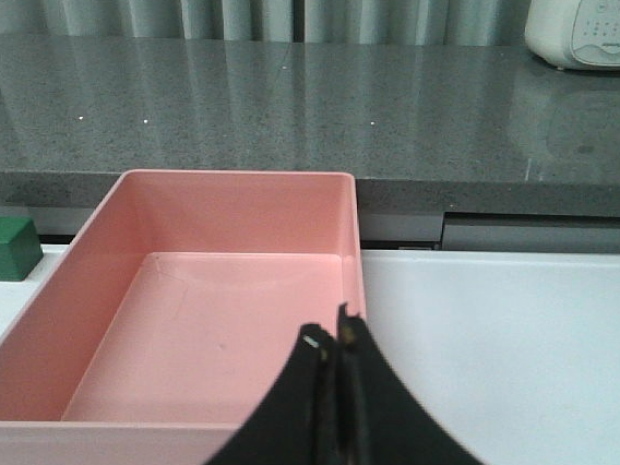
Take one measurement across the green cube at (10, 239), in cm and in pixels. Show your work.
Actual size: about 6.6 cm
Edges: (10, 217), (10, 279)
Size in the image = 279 - 217 = 62 px
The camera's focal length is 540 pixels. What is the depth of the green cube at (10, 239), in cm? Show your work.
Distance from the camera = focal length * actual size / size in the image = 540 * 6.6 / 62 = 57.5 cm
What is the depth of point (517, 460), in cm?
39.4
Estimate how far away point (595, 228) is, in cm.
61.3
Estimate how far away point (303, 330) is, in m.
0.11
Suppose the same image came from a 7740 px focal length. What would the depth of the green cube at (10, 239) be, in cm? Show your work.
Distance from the camera = focal length * actual size / size in the image = 7740 * 6.6 / 62 = 823.9 cm
